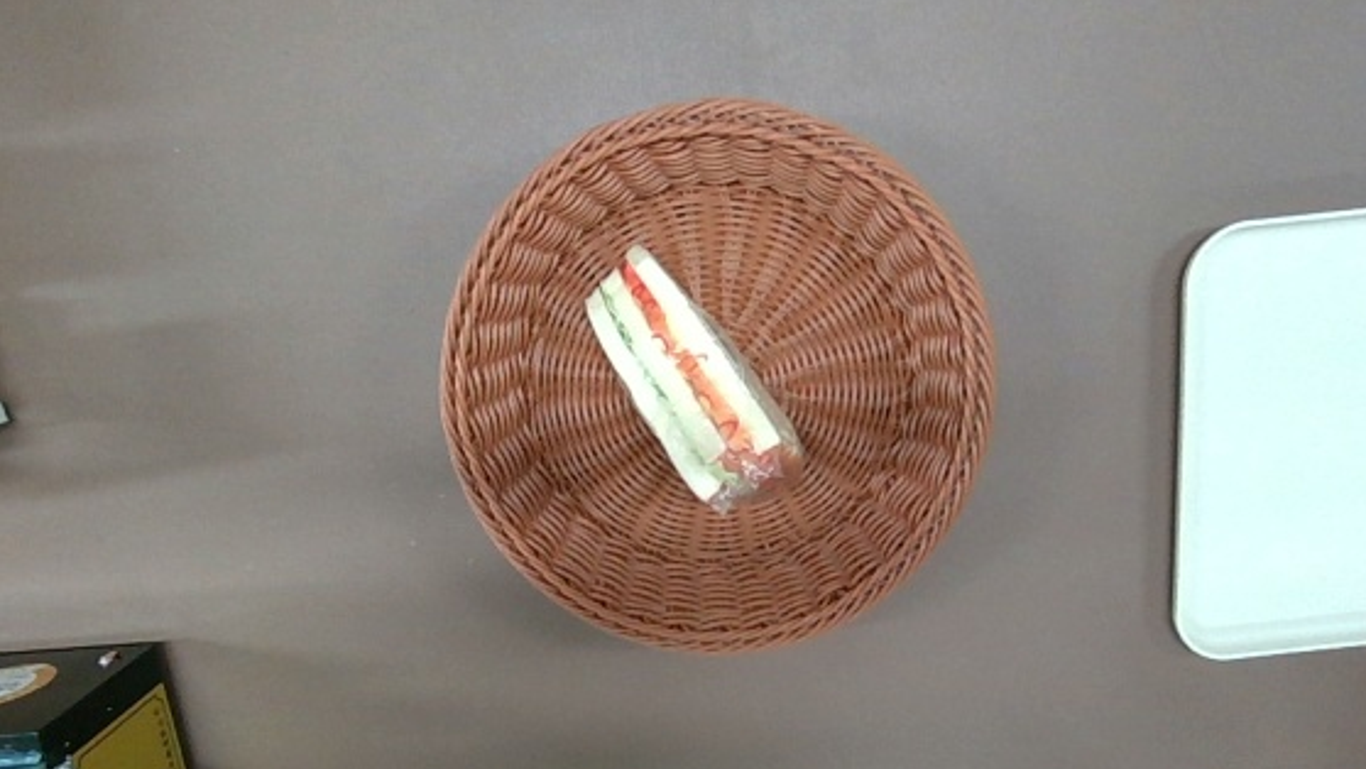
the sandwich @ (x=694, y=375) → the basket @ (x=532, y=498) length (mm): 140
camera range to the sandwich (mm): 456
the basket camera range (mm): 543
